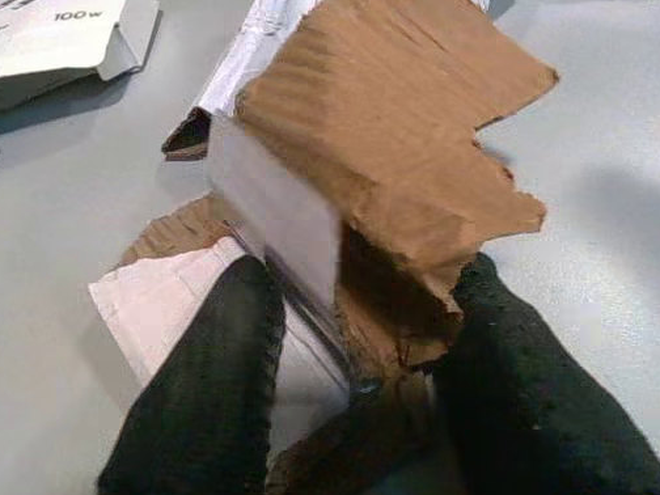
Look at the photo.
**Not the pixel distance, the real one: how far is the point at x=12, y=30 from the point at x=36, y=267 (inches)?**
5.4 in

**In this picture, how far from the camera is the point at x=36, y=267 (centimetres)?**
15.5 cm

